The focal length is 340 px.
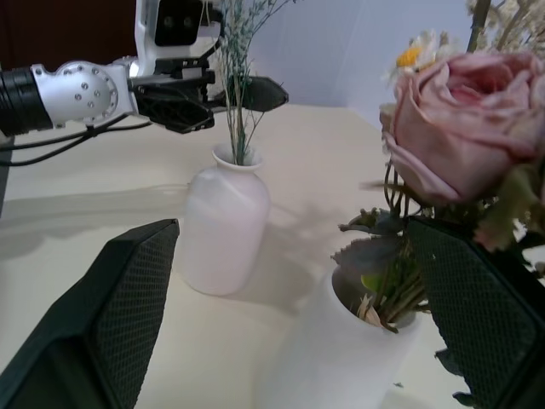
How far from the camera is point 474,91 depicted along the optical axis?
0.104 m

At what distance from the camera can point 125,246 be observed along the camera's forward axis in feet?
0.241

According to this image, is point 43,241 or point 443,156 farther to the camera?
point 43,241

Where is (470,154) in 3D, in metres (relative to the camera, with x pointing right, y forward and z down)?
(0.057, 0.094, -0.014)

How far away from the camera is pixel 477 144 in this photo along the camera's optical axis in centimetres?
9.2

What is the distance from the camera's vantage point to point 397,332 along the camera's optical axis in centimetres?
17.2

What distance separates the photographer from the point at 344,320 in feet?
0.579

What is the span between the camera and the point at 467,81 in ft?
0.350

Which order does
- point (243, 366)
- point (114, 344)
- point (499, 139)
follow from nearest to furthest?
point (114, 344)
point (499, 139)
point (243, 366)

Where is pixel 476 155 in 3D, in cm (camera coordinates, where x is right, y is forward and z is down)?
(5.9, 9.3, -1.3)

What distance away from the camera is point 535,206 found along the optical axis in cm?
7.9

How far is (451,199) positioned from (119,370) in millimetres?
98

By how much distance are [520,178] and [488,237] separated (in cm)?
1.9

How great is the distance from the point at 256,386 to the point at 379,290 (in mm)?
157

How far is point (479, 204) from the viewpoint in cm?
9.9

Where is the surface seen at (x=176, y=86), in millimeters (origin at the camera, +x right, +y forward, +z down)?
(-78, 291, -101)

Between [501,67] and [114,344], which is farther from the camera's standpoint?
[501,67]

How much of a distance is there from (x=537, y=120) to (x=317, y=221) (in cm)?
38.8

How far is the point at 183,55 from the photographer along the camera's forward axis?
29.2 centimetres

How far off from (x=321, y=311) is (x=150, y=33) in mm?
247

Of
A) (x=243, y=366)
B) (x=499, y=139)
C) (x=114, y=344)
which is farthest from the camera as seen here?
(x=243, y=366)

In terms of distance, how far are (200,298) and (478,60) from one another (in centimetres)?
28.8
